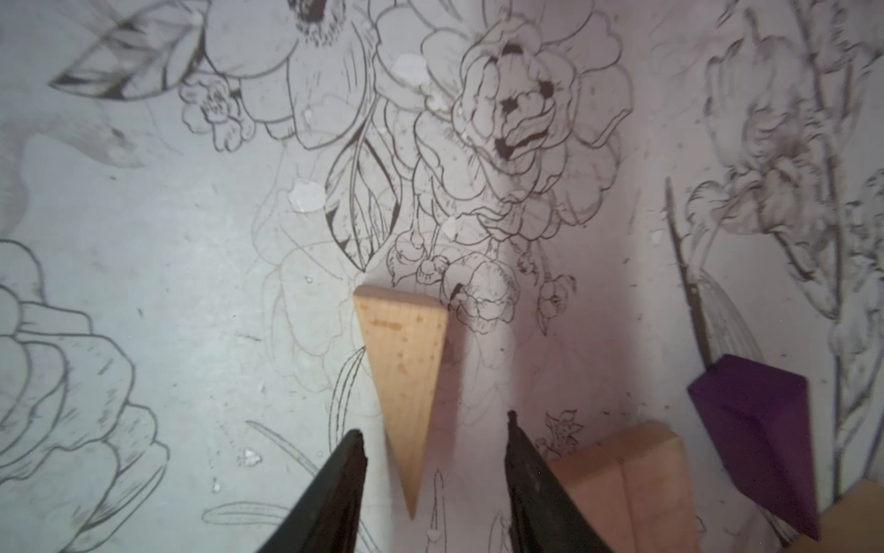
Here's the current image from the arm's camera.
Input: How far should you strafe to line up with the wooden wedge located at <407, 365>? Tell me briefly.
Output: Close to 8 mm to the left.
Input: Tell me how much farther the gripper must advance to line up with the wooden wedge located at <407, 365>. Tell me briefly.
Output: Still 5 mm.
